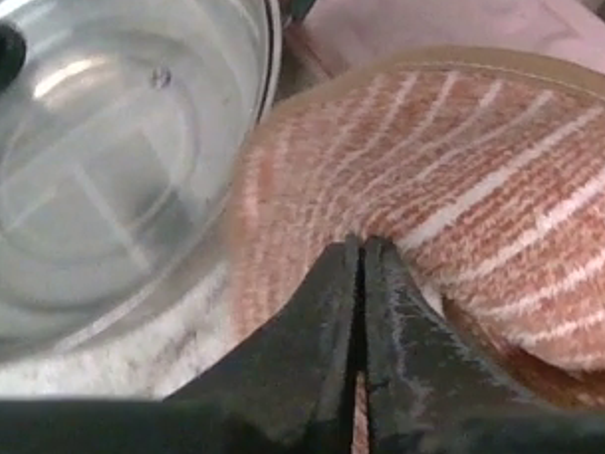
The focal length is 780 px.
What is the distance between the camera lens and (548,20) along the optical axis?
13.21 inches

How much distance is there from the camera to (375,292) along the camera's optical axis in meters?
0.114

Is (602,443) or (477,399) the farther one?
(477,399)

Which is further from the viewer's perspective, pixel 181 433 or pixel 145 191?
pixel 145 191

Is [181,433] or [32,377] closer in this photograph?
[181,433]

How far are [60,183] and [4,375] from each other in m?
0.103

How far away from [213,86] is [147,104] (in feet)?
0.136

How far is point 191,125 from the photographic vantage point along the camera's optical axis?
0.428 m

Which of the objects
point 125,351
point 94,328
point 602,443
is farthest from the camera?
point 125,351

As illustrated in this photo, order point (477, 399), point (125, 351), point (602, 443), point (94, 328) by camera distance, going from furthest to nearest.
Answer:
point (125, 351), point (94, 328), point (477, 399), point (602, 443)

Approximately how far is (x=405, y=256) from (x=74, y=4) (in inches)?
13.22

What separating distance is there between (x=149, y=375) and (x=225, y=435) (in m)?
0.377

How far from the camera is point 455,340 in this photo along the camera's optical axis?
96 millimetres

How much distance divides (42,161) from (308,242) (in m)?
0.326

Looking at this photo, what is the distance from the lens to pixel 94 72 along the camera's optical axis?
0.438 meters

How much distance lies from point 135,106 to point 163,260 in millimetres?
98

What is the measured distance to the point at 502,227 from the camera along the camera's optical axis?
0.456ft

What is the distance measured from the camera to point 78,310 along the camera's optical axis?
0.375 meters

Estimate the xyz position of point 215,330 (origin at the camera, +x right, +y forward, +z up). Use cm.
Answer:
(-4.3, 39.7, -5.1)

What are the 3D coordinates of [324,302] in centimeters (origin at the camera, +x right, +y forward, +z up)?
(0.3, 11.0, -1.0)

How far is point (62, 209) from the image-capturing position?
42.6 cm

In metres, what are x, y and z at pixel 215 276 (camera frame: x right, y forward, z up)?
(-0.044, 0.406, -0.025)

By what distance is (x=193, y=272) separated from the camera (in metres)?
0.386
